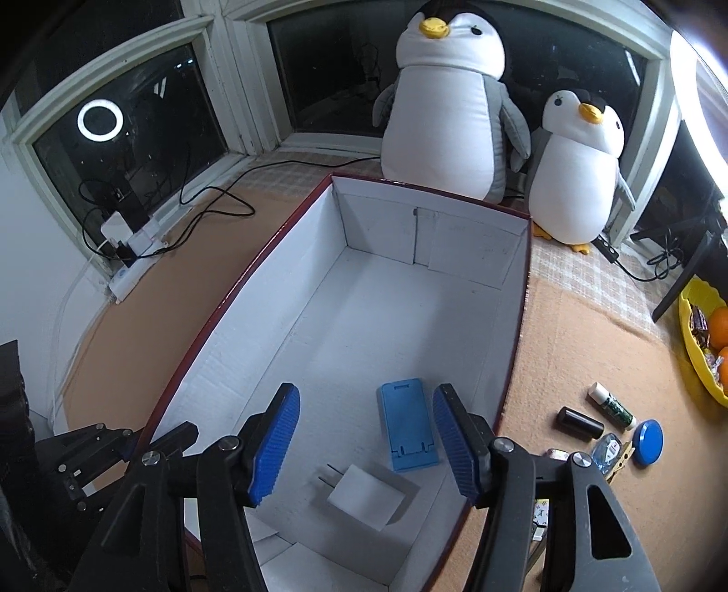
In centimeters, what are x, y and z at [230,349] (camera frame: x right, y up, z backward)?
(-10.2, -2.5, -19.4)

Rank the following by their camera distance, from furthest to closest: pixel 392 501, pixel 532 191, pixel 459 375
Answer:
pixel 532 191 > pixel 459 375 > pixel 392 501

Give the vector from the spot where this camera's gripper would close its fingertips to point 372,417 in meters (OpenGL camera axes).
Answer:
(0.005, -0.048, -0.095)

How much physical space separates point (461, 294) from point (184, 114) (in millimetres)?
611

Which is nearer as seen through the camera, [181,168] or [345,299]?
[345,299]

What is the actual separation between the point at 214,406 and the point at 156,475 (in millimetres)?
153

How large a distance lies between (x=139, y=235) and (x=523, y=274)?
0.525 meters

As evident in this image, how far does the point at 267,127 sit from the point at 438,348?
57.0 cm

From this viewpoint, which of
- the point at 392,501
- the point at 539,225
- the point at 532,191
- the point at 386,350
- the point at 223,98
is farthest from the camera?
the point at 223,98

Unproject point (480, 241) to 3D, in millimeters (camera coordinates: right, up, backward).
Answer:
(107, 69, -239)

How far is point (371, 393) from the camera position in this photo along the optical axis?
9.26 inches

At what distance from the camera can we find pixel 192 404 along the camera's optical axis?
0.166 meters

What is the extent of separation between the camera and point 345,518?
180mm

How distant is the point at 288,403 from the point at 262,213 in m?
0.373

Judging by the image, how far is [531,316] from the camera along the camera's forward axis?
259mm

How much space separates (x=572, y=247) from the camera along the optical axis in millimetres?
303

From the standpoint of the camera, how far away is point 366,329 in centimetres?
26.9

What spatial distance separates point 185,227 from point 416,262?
40.4 cm

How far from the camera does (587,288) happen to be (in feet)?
0.888

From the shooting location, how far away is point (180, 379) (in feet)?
0.497

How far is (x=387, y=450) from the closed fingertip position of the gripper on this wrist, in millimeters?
108

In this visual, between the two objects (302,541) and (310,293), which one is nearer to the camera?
(302,541)

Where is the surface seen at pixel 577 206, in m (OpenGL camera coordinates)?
(0.252, 0.131, -0.245)

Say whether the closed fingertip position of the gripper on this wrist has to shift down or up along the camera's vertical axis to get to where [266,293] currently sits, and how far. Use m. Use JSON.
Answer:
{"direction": "up", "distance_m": 0.055}

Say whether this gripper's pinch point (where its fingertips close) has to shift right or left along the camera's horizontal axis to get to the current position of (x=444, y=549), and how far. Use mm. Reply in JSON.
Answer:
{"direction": "right", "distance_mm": 35}

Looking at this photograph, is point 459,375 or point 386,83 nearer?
point 459,375

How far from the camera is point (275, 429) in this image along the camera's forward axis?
8.4cm
